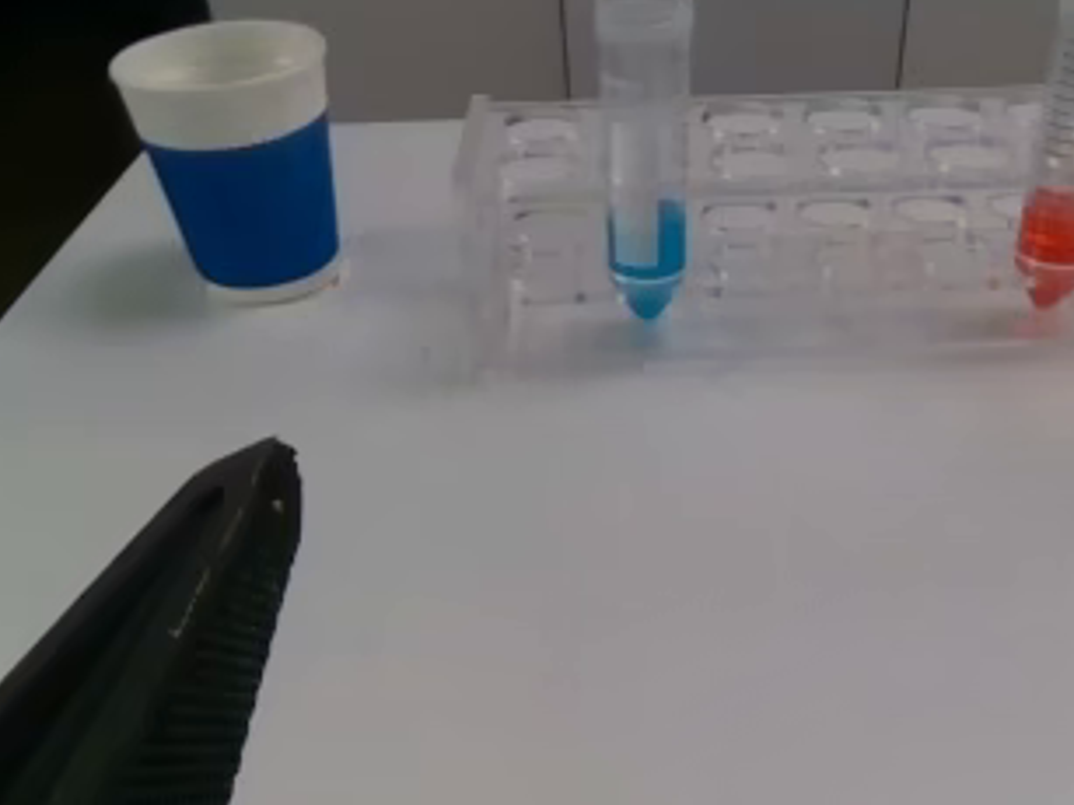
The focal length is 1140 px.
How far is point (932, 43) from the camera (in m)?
1.305
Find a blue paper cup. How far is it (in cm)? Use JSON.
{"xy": [243, 190], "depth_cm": 42.2}
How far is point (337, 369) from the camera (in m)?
0.421
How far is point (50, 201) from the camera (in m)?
2.335
